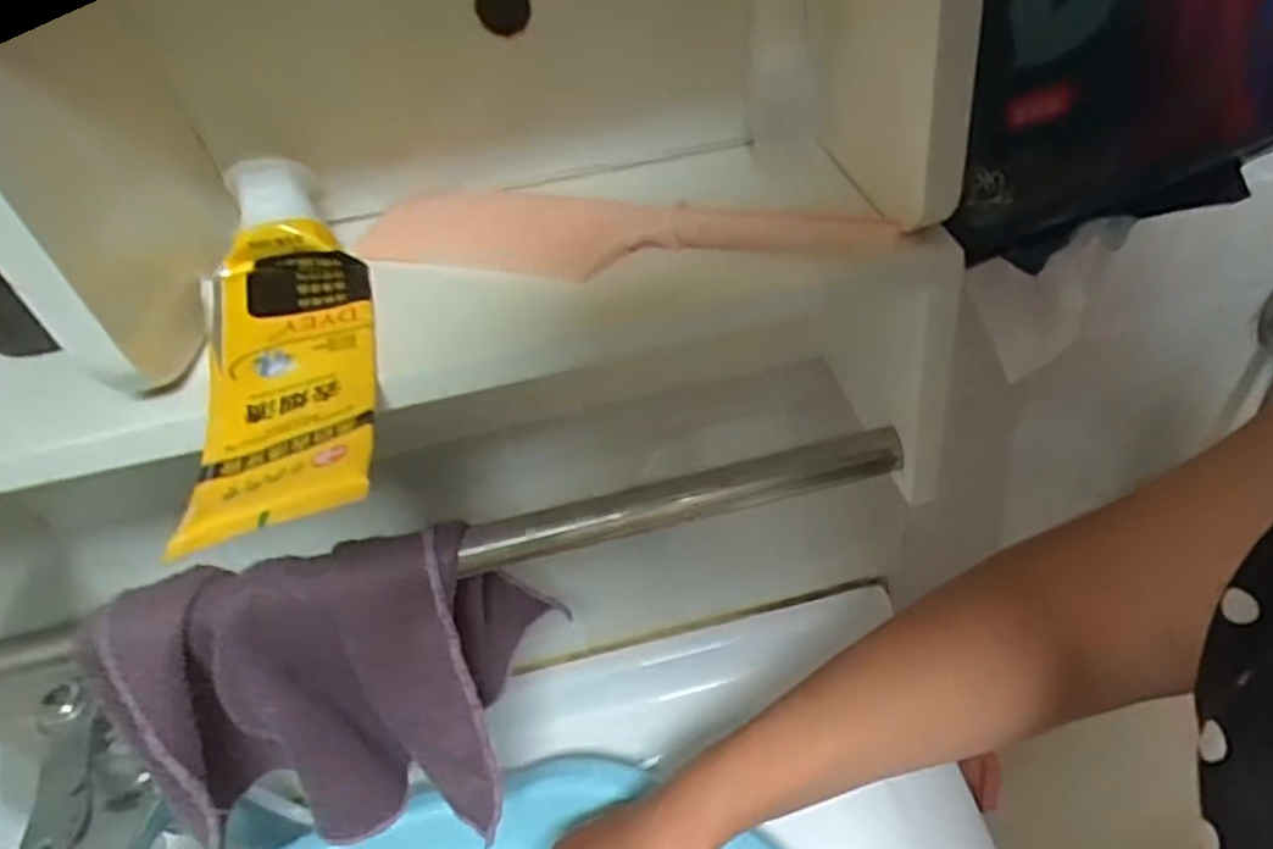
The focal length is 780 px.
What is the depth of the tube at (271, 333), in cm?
22.6
